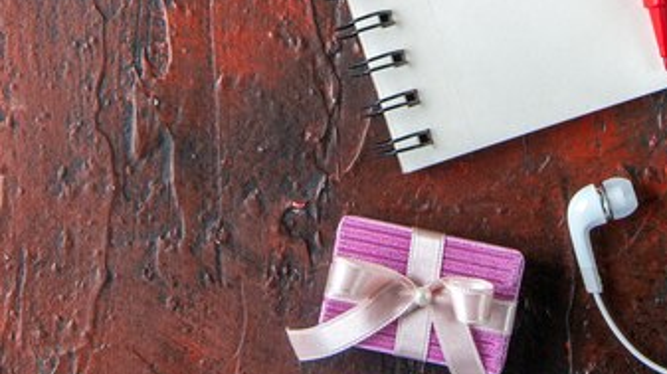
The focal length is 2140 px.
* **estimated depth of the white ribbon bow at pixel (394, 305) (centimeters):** 62.6
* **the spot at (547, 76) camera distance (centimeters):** 64.0
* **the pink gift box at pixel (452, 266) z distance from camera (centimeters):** 63.1
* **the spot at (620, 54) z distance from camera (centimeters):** 64.2
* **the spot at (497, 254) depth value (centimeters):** 63.2
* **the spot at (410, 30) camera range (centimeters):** 64.1
